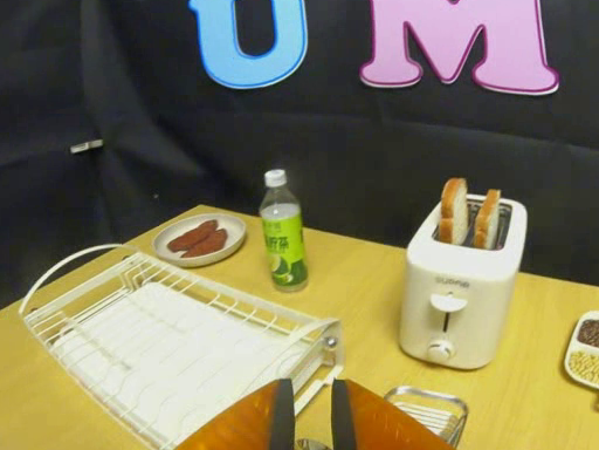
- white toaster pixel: x=461, y=293
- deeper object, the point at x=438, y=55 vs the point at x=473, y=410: the point at x=438, y=55
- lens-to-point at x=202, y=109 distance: 84.9 cm
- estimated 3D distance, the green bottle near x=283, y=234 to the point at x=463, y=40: 46.4 cm
